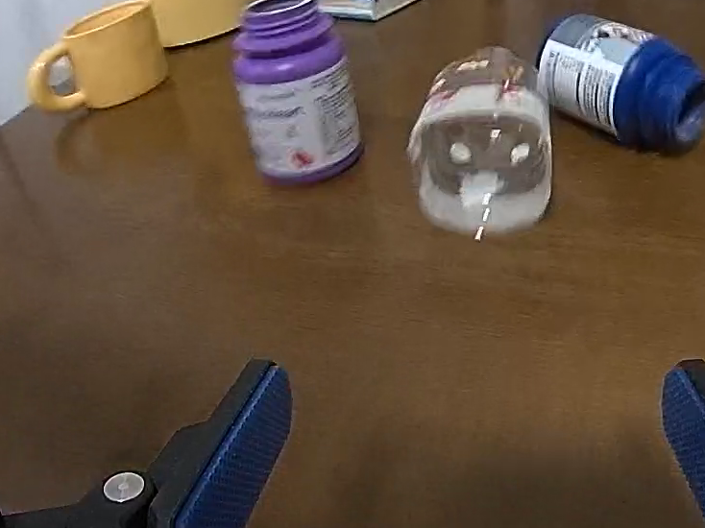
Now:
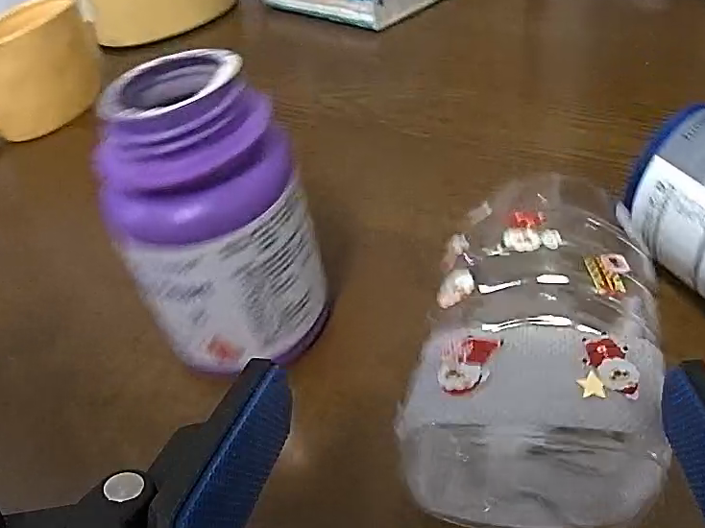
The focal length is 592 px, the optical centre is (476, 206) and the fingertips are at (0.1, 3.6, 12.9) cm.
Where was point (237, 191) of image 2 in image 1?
[315, 55]
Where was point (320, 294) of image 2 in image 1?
[356, 134]
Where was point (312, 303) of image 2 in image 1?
[352, 137]
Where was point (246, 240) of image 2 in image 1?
[322, 80]
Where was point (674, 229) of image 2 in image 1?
[562, 79]
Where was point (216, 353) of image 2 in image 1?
[298, 162]
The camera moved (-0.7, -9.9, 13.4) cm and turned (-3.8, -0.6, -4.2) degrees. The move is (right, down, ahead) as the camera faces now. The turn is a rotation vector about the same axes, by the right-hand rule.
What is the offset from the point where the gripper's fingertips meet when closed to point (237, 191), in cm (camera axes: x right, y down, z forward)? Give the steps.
In image 1: (315, 55)
Lens distortion: too large to triangulate
Depth ≈ 15.1 cm
Right of the camera ≈ -6.5 cm
Down from the camera ≈ -0.4 cm
From the fingertips = (right, down, depth) - fingertips = (-6.5, -0.4, 15.1) - (0.1, 3.6, 12.9) = (-6.6, -4.0, 2.2) cm
Between the fingers? no
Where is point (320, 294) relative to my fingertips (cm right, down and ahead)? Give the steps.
In image 1: (356, 134)
Lens distortion: small
Without the rotation = (356, 134) rotated by (3.8, 0.6, 4.2) degrees = (368, 86)
Parallax in y = 86 - 294 = -208 px
Pixels from centre = 86 - 206 = -120 px
Depth = (focal length · move down - pixels from centre · move ahead) / parallax = (592 · (-9.9) - (-120) · 13.4) / (-208) = (-5860.8 - (-1608)) / (-208) = -4252.8 / (-208) = 20.4 cm
Right of the camera ≈ -5.6 cm
Down from the camera ≈ 3.1 cm
From the fingertips = (right, down, depth) - fingertips = (-5.6, 3.1, 20.4) - (0.1, 3.6, 12.9) = (-5.7, -0.5, 7.5) cm
Between the fingers? no
